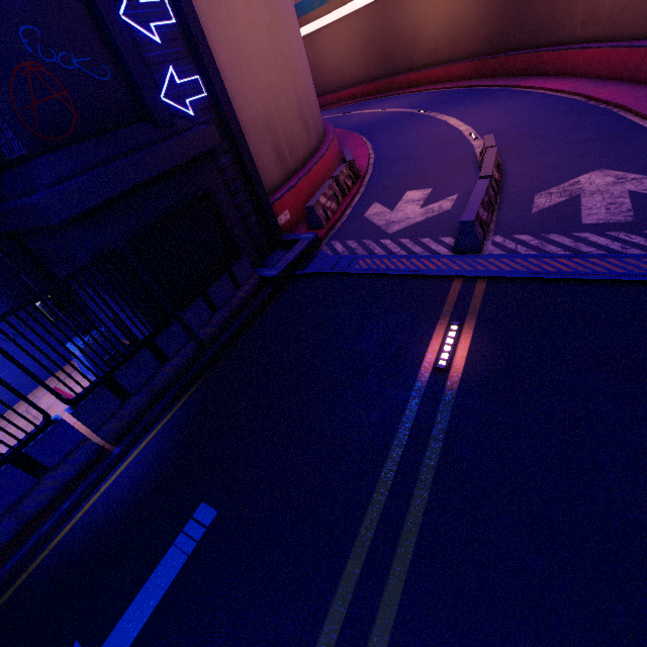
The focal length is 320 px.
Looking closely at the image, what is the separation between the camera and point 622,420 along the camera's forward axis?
412 centimetres

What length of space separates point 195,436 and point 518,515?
16.7 feet

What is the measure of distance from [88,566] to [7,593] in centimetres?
127

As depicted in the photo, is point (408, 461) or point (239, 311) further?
point (239, 311)

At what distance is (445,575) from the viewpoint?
11.3ft

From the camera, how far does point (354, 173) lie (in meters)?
14.4

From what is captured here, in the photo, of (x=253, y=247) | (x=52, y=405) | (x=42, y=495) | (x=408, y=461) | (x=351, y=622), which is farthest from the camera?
(x=253, y=247)

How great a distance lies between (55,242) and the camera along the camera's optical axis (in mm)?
6820

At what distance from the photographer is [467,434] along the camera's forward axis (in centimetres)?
454

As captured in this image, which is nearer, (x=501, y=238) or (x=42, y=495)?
(x=42, y=495)

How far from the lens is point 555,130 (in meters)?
12.5

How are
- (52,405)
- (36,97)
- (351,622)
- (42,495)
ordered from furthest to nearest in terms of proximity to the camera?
(52,405)
(36,97)
(42,495)
(351,622)

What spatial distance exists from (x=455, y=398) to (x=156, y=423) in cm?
567

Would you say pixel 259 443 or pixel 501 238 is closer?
pixel 259 443

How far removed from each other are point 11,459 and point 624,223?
12.4m

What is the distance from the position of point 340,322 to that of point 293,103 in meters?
11.1

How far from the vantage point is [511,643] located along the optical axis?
297 cm

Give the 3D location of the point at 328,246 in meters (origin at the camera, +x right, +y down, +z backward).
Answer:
(0.15, -2.51, -10.51)

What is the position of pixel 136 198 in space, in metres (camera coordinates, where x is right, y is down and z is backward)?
(-3.99, -2.67, -6.91)

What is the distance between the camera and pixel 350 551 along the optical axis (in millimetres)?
3875

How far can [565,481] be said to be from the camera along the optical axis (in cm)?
379

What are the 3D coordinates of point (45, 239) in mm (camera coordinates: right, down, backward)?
(-5954, -1811, -6941)

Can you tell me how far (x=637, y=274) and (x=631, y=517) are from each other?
175 inches
